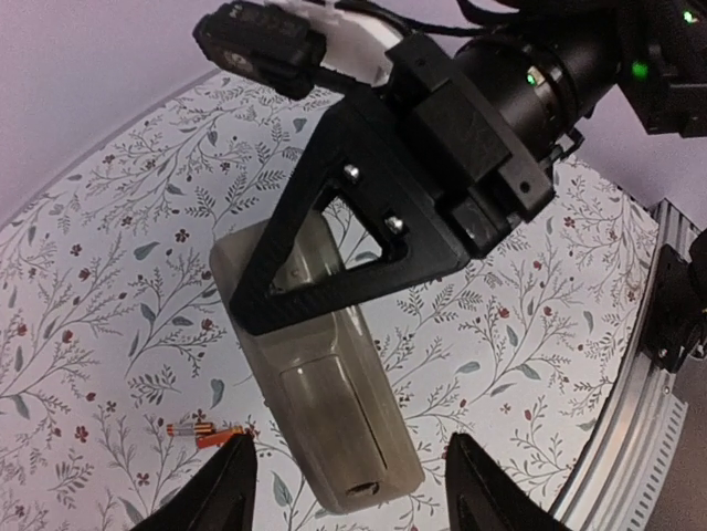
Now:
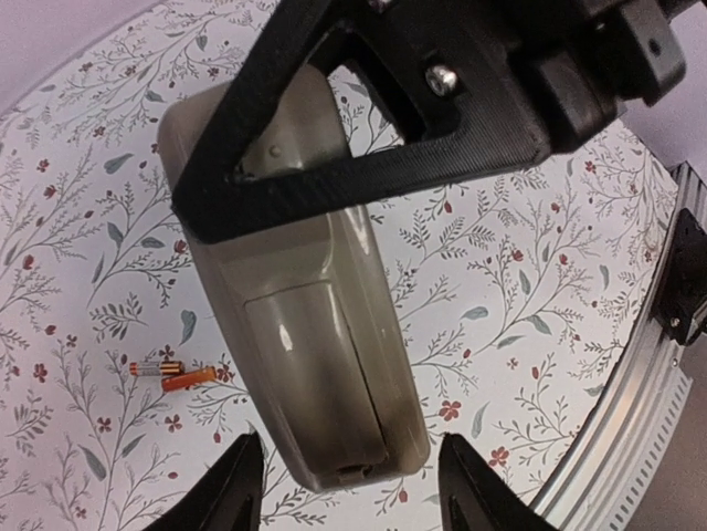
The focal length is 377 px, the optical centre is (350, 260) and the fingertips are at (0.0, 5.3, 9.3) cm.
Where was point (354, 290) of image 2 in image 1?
[353, 360]
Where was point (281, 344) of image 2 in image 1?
[307, 402]
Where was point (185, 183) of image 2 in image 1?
[237, 298]
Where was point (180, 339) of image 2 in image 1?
[211, 403]
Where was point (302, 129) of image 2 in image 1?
[310, 256]
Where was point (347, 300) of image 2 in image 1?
[350, 367]
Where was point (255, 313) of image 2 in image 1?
[288, 380]
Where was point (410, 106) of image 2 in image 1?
[380, 235]
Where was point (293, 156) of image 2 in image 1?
[306, 275]
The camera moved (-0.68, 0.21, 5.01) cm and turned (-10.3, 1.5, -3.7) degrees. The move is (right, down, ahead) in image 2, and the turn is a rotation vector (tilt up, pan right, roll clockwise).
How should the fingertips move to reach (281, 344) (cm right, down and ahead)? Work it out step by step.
Match in image 1: (307, 402)
Lens distortion: too large to triangulate
Estimated depth ~ 9.3 cm
Right of the camera = (x - centre x) * depth / focal length = (281 - 350) * 9.3 / 377 = -1.7 cm
Down from the camera = (y - centre y) * depth / focal length = (344 - 260) * 9.3 / 377 = 2.1 cm
From the fingertips = (right, down, depth) - fingertips = (-1.7, 2.1, 9.3) - (0.0, 5.3, 9.3) = (-1.7, -3.2, 0.0) cm
Between the fingers? no
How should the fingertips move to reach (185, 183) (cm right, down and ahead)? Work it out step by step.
Match in image 1: (237, 298)
Lens distortion: too large to triangulate
Estimated depth ~ 7.8 cm
Right of the camera ~ -3.7 cm
Down from the camera ~ -1.7 cm
From the fingertips = (right, down, depth) - fingertips = (-3.7, -1.7, 7.8) - (0.0, 5.3, 9.3) = (-3.7, -7.0, -1.5) cm
Between the fingers? no
